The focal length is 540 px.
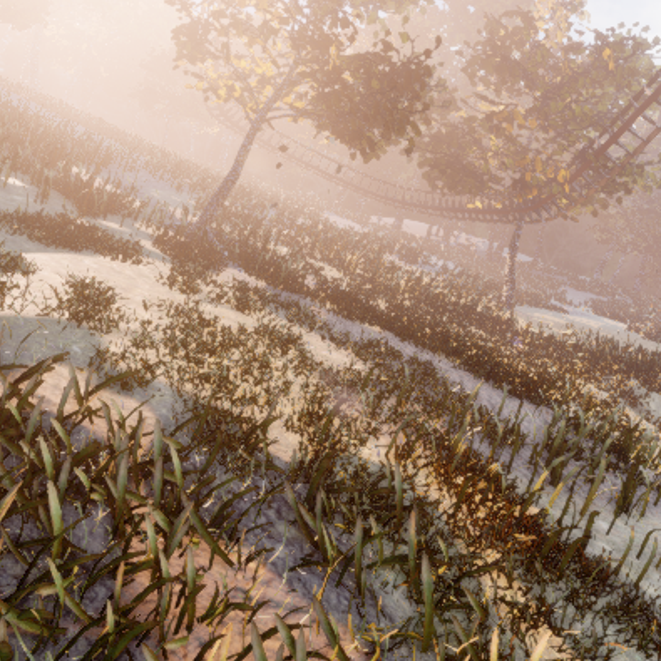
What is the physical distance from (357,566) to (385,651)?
37.3 inches

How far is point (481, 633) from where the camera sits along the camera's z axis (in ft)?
18.9

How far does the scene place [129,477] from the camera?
6.03m

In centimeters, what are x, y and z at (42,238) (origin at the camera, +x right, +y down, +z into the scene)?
(-701, -226, 1236)

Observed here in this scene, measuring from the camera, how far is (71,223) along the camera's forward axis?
14638 millimetres

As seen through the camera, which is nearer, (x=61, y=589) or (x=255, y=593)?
(x=61, y=589)

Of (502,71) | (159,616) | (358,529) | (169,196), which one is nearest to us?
(159,616)

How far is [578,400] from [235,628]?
1745cm

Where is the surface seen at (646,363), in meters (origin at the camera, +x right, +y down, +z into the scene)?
(15.21, 1.40, 27.51)

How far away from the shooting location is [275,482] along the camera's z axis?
7.11 m

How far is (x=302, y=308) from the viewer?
1601 cm

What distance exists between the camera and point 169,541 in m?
4.75

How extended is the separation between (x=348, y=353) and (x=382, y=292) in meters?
12.2

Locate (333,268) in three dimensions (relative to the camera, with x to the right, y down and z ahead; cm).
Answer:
(9, -338, 2800)

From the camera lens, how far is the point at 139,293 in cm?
1220

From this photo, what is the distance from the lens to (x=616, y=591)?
7.45 metres

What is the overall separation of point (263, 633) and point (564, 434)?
9455 millimetres

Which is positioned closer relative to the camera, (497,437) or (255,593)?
(255,593)

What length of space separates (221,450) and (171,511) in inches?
91.3

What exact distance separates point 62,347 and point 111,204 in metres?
12.0

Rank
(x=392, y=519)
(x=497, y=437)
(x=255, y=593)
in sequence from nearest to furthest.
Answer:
(x=255, y=593) < (x=392, y=519) < (x=497, y=437)

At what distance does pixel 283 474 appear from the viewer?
24.2 feet
